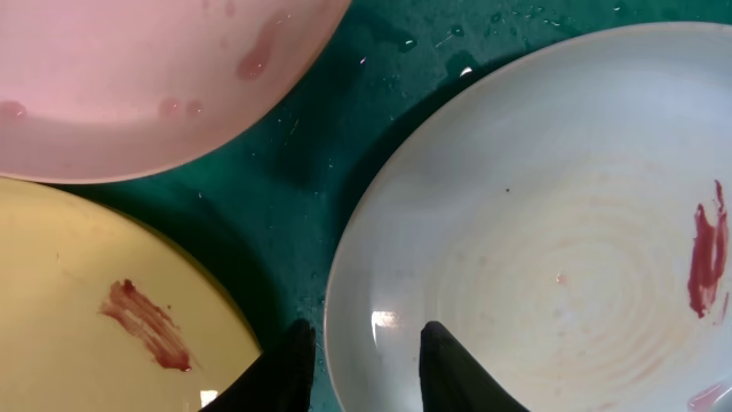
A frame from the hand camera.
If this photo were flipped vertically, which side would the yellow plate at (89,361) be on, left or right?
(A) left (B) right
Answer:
(A) left
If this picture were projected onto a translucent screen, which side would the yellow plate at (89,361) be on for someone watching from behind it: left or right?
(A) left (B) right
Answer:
(B) right
